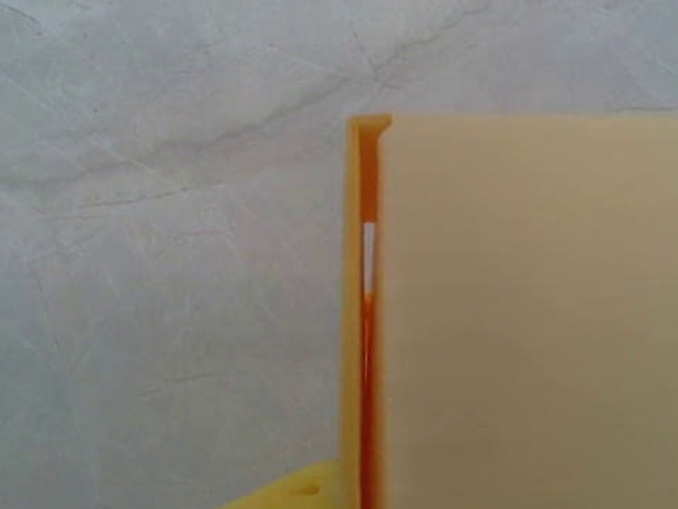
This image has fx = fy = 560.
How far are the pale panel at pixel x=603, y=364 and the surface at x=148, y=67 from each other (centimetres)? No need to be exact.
18
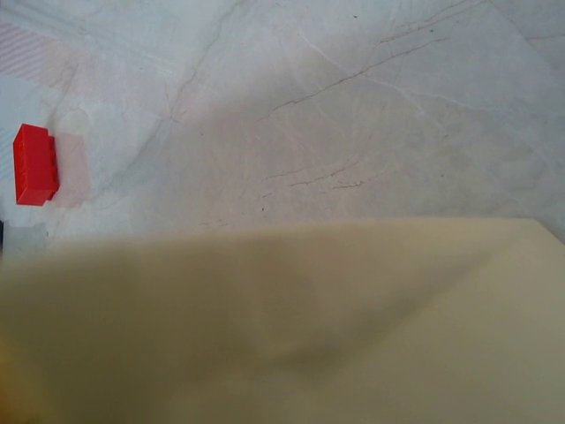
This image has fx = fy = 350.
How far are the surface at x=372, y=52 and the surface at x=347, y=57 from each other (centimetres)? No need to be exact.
1
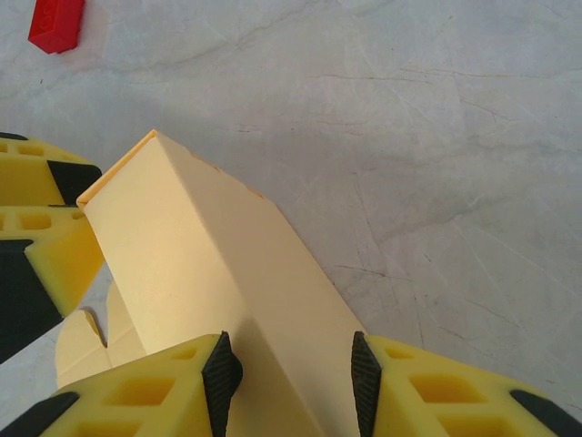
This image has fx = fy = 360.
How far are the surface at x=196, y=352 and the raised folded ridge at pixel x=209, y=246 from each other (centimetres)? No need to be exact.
3
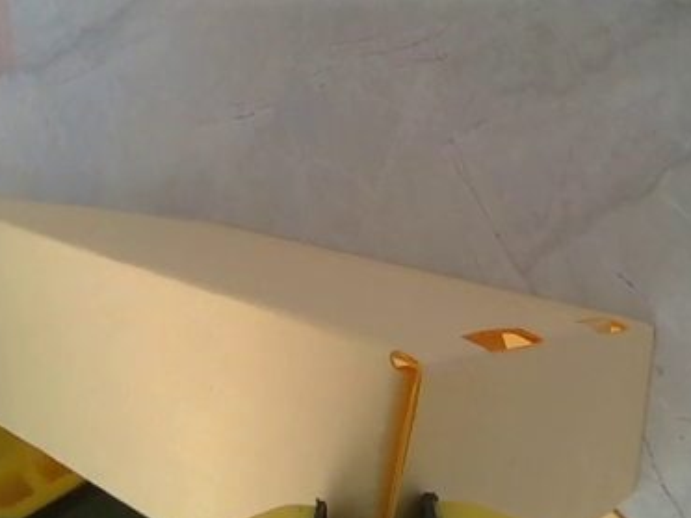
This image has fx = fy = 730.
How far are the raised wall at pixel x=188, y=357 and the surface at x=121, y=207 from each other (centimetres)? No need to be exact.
19
